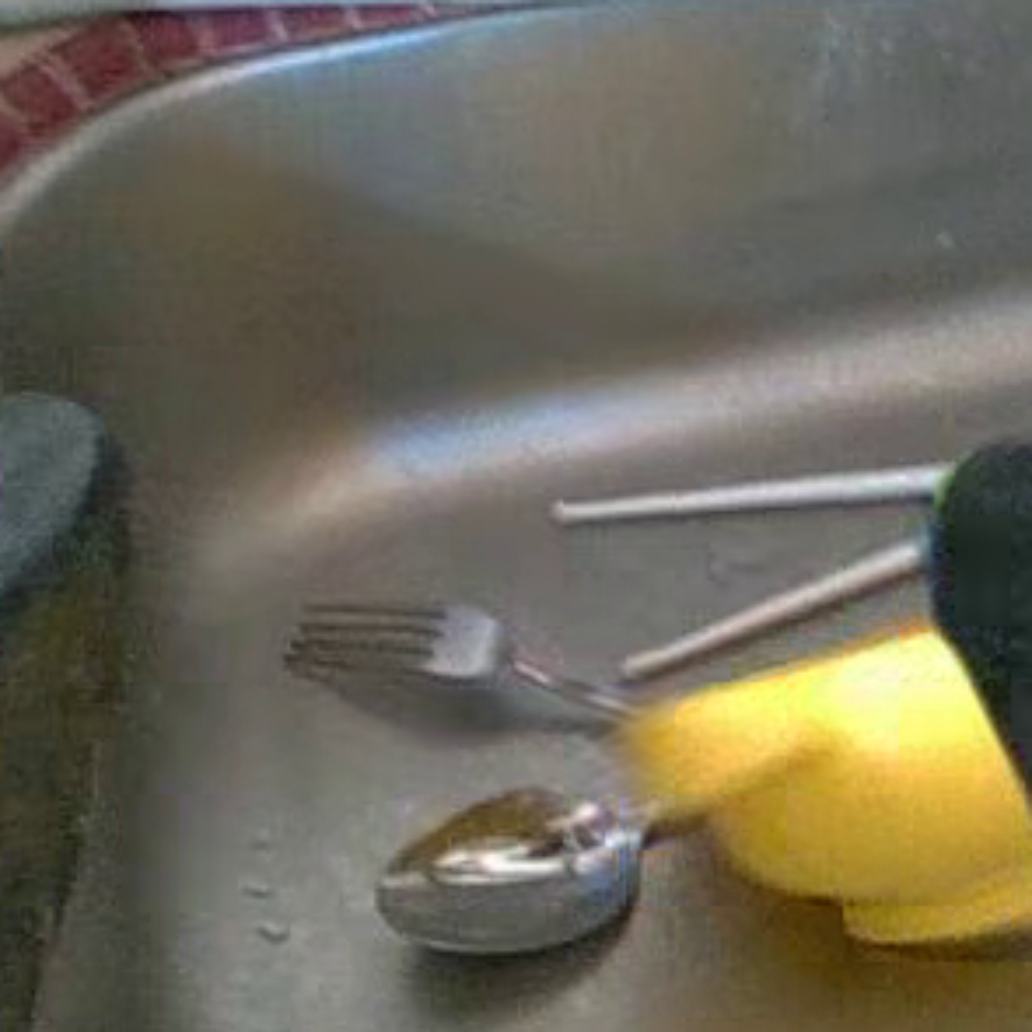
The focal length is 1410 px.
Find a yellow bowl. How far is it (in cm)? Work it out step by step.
Location: (851, 778)
Opposite edges: (788, 666), (880, 942)
Apparent span = sqrt((880 - 788)**2 + (942 - 666)**2) = 291 px
Actual span ~ 6.3 cm
Depth = focal length * actual span / apparent span = 1410 * 6.3 / 291 = 30.5 cm
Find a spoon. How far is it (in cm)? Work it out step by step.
Location: (533, 865)
Opposite edges: (383, 871), (638, 871)
Apparent span = 638 - 383 = 255 px
Actual span ~ 5.8 cm
Depth = focal length * actual span / apparent span = 1410 * 5.8 / 255 = 32.1 cm
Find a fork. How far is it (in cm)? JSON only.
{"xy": [446, 645], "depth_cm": 37.6}
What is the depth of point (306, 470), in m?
0.40
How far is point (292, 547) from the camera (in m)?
0.39
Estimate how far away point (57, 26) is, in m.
0.35
